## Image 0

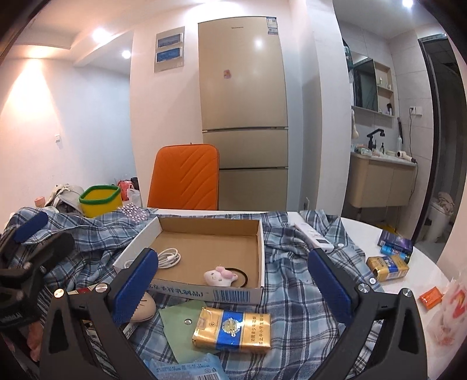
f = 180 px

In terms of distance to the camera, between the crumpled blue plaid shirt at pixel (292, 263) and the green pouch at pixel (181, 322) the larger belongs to the crumpled blue plaid shirt.
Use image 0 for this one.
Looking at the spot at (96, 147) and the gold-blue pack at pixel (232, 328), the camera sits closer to the gold-blue pack at pixel (232, 328).
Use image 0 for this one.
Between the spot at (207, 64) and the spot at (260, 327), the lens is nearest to the spot at (260, 327).
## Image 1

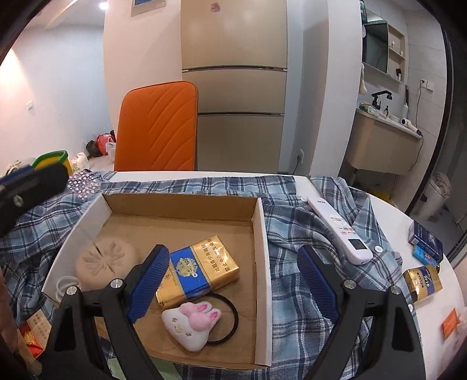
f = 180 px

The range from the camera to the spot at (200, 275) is 6.2 in.
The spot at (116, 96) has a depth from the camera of 46.2 in.
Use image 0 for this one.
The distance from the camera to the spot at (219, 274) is 9.9 in.
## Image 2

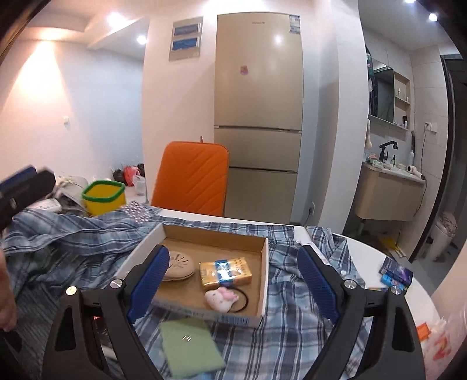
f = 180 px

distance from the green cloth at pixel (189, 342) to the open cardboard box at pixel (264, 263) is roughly 7.4 in
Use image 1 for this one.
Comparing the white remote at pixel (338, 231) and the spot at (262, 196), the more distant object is the spot at (262, 196).
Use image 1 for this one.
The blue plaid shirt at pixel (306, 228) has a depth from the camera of 8.4 in.
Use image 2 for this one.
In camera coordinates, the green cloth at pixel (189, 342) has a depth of 7.1 in.
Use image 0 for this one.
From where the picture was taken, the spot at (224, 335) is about 6.1 in away.
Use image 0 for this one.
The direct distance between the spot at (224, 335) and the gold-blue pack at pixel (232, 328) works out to 0.5 in.
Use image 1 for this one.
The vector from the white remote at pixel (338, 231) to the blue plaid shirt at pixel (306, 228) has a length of 1.7 in.
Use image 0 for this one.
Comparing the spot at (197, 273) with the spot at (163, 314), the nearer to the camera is the spot at (163, 314).
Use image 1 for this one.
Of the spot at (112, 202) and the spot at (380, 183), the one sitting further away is the spot at (380, 183).
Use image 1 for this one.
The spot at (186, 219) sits 9.5 in from the camera.
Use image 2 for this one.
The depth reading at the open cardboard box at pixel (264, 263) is 12.1 in.
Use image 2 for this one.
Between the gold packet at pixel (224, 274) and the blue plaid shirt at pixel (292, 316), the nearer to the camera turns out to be the blue plaid shirt.
